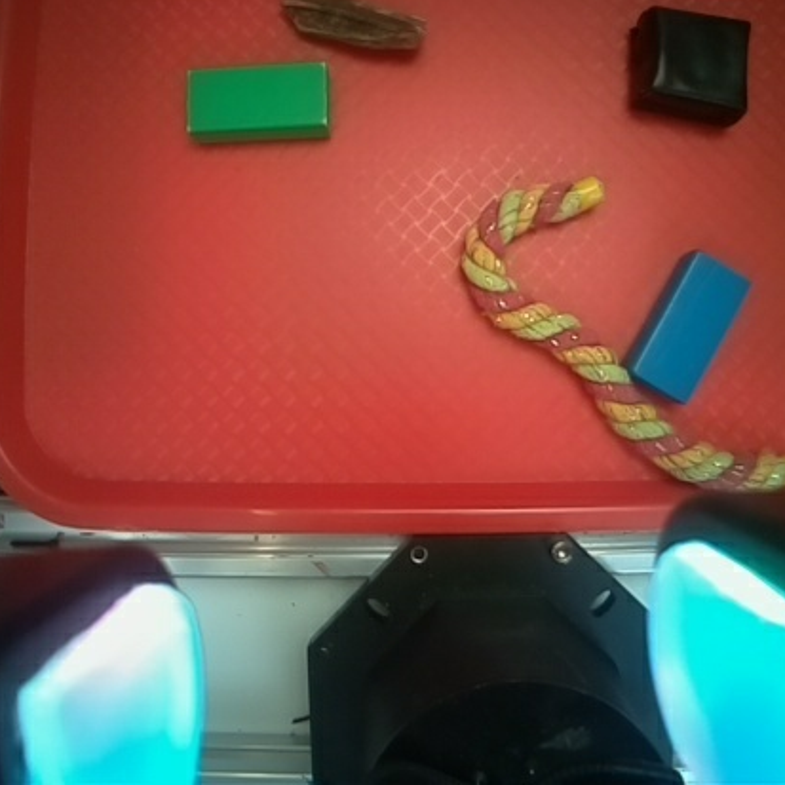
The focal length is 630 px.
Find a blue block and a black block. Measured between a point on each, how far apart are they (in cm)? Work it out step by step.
Blue block: at (692, 325), depth ≈ 25.5 cm
Black block: at (692, 65), depth ≈ 25.7 cm
Gap across the image ≈ 10.9 cm
Depth gap = 25.7 - 25.5 = 0.2 cm
Total distance = √(gap across the image² + depth gap²) = √(10.9² + 0.2²) = 10.9 cm
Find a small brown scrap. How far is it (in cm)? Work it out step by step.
Location: (352, 18)
Edge pixels: (282, 6), (422, 37)
Apparent span = √((422 - 282)² + (37 - 6)²) = 143 px
Real span ≈ 6.4 cm
Depth = focal length × real span / apparent span = 630 × 6.4 / 143 = 28.2 cm
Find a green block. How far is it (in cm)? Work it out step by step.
Location: (259, 105)
Edge pixels: (186, 104), (329, 100)
Apparent span = √((329 - 186)² + (104 - 100)²) = 143 px
Real span ≈ 6.2 cm
Depth = focal length × real span / apparent span = 630 × 6.2 / 143 = 27.3 cm
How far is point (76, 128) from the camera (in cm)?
27.1
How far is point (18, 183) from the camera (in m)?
0.27
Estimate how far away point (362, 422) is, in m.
0.27
